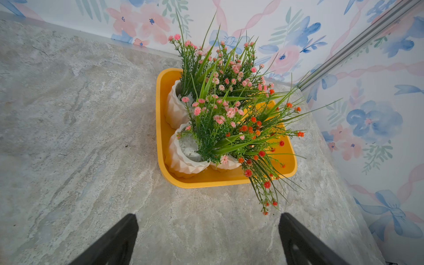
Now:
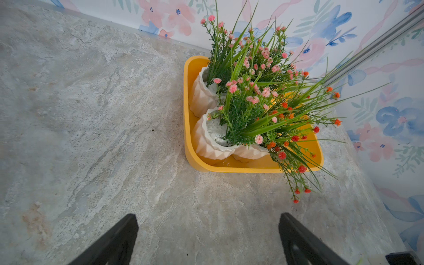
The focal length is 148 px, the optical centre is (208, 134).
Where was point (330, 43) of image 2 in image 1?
[304, 50]
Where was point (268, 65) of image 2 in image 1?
[239, 79]
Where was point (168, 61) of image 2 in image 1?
[142, 71]
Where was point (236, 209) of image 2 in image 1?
[214, 220]
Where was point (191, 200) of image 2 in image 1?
[167, 216]
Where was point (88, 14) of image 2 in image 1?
[53, 23]
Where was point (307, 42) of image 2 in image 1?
[282, 49]
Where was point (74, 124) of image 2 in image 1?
[36, 146]
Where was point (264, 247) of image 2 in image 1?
[242, 255]
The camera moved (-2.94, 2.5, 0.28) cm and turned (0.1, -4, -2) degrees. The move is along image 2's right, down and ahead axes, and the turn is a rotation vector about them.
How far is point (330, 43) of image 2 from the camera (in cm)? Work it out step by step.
Same point in image 1: (304, 50)
Lens distortion: small, but non-square pixels can throw off triangulation
Depth ≈ 55.8 cm
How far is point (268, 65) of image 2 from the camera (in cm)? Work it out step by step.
Same point in image 1: (239, 79)
Lens distortion: small, but non-square pixels can throw off triangulation
Depth ≈ 28.0 cm
